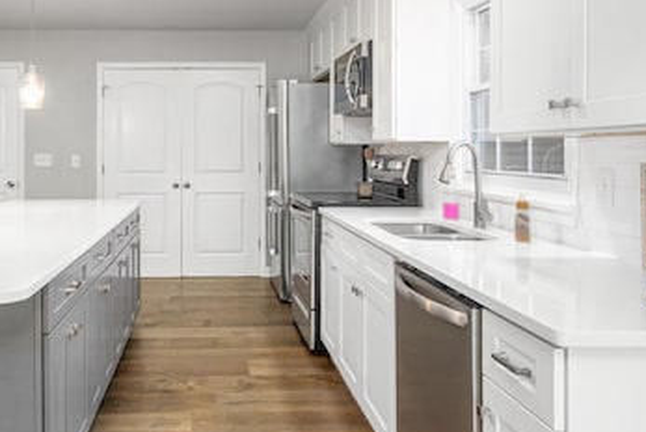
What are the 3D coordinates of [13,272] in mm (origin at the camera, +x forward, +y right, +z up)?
(1663, -895, -168)

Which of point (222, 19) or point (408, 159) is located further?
point (222, 19)

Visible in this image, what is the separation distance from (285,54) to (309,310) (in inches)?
124

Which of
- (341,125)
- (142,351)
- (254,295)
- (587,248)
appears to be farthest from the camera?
(254,295)

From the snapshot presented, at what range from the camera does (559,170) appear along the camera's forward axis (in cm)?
258

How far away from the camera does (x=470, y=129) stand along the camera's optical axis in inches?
131

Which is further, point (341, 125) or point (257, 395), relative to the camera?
point (341, 125)

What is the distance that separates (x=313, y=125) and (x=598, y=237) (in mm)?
2633

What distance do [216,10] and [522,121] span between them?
11.7 ft

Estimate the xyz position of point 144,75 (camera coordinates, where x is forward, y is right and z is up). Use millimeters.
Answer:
(5701, -1753, 1376)

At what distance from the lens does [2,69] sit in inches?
216

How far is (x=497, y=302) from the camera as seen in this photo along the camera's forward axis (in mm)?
1492

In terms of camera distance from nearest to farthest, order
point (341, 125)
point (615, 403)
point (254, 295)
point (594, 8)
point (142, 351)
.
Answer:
point (615, 403)
point (594, 8)
point (142, 351)
point (341, 125)
point (254, 295)

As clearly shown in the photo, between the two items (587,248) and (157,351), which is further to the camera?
(157,351)

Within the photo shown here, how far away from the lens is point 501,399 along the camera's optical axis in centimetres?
151

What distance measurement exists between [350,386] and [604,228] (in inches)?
50.8

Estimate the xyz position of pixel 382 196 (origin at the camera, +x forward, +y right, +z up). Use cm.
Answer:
(413, 37, 14)

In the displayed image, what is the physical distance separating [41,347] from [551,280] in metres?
1.45

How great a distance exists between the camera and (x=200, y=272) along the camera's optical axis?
593cm

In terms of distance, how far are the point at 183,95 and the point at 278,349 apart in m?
3.01

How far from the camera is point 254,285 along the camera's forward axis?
5576 mm

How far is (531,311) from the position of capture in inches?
54.9

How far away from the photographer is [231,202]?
5944 mm
